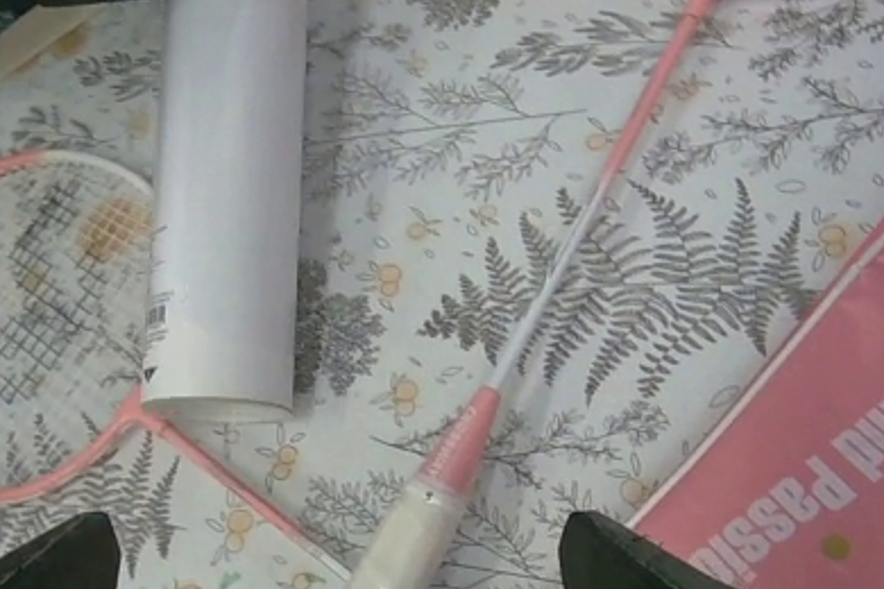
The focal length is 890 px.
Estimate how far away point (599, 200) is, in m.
0.379
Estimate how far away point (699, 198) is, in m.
0.365
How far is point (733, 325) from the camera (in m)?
0.342
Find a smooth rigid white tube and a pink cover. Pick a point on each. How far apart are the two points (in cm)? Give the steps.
Smooth rigid white tube: pixel (234, 50), depth ≈ 38.5 cm
Pink cover: pixel (873, 483), depth ≈ 28.8 cm
Gap in the image plane ≈ 28.6 cm
Depth gap = 38.5 - 28.8 = 9.7 cm
Straight-line distance = √(gap in the image plane² + depth gap²) = √(28.6² + 9.7²) = 30.2 cm
